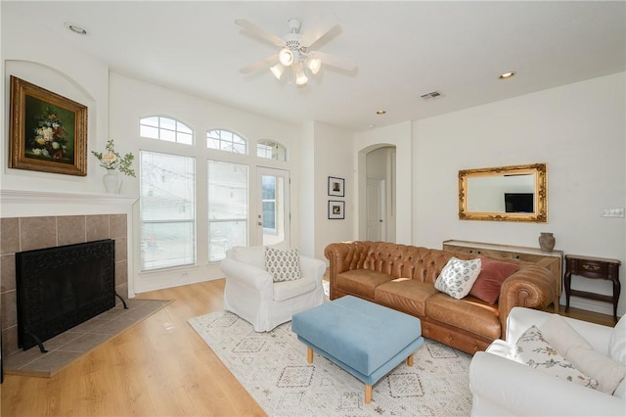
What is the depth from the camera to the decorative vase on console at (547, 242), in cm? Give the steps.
Edge pixels: (547, 232), (547, 252)
True size across the line of sight ~ 27.0 cm
Apparent size = 252 - 232 = 20 px
Focal length ~ 270 px
Depth = focal length * true size / apparent size = 270 * 27.0 / 20 = 364.5 cm
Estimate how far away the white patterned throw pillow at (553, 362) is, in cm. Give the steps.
Edge pixels: (528, 327), (595, 389)
True size across the line of sight ~ 41.5 cm
Apparent size = sqrt((595 - 528)**2 + (389 - 327)**2) = 91 px
Depth = focal length * true size / apparent size = 270 * 41.5 / 91 = 123.1 cm
